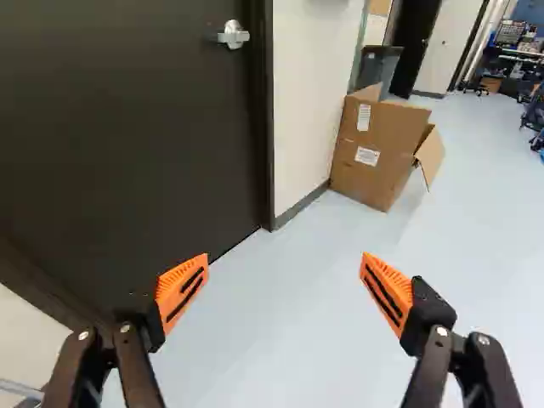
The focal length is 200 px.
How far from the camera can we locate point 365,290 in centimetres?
95.8

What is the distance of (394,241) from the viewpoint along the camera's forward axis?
1.198 meters

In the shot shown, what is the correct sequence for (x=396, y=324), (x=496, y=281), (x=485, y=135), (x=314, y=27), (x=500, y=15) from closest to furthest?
(x=396, y=324)
(x=314, y=27)
(x=496, y=281)
(x=485, y=135)
(x=500, y=15)

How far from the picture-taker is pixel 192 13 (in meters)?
0.539

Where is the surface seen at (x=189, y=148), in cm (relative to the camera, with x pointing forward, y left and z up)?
(70.1, 31.4, 22.1)

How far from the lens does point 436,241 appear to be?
120.7 cm

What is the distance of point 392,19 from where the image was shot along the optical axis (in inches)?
163.46

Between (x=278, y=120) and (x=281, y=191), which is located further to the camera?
(x=281, y=191)

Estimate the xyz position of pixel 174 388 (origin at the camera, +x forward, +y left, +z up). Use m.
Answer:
(0.672, 0.355, -0.598)

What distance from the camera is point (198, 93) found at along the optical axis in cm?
64.6

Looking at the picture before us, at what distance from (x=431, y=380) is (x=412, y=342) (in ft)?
0.105

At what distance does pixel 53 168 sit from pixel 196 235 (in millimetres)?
503

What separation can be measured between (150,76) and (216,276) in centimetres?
82.6

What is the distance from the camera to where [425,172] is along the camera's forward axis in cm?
118.8

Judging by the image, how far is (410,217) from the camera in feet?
4.508

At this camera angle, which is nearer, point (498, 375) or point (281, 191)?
point (498, 375)

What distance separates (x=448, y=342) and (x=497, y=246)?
5.392ft

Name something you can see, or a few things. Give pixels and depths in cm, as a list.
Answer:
- handle [232,35]: 60.9 cm
